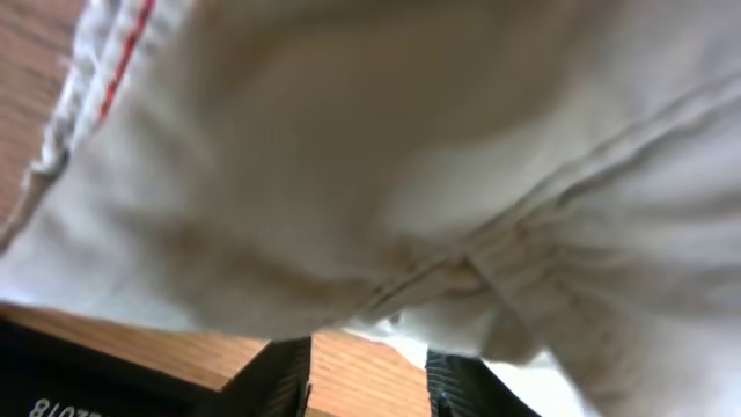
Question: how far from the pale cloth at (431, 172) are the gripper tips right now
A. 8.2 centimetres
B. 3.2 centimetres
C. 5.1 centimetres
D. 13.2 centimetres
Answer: C

